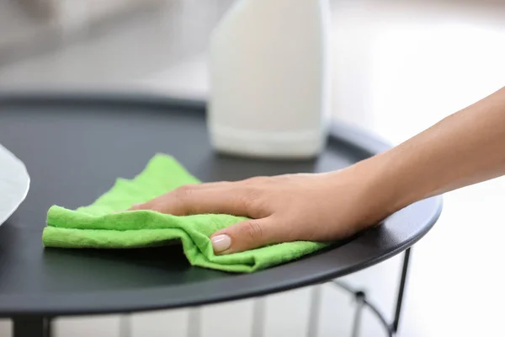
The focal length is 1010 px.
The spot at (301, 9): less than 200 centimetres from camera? yes
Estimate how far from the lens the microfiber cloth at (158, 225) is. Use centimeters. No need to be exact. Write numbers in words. sixty-seven centimetres
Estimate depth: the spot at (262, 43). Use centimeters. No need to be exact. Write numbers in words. eighty-eight centimetres
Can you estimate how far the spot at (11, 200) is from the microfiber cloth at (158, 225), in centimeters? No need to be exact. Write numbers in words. eleven centimetres
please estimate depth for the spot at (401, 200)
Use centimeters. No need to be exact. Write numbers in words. sixty-nine centimetres
